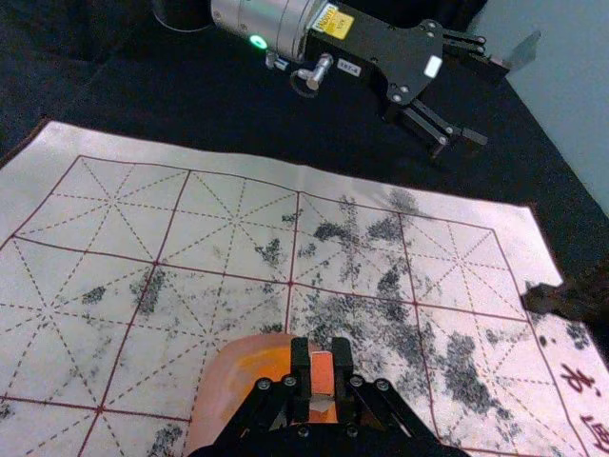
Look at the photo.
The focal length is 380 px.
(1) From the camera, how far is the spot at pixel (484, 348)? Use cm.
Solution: 27.5
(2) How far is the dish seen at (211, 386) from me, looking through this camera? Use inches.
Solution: 8.4
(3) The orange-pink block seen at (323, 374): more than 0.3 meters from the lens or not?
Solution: no
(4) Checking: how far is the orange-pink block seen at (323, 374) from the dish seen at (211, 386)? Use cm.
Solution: 8.8
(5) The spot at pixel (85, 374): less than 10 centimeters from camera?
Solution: no
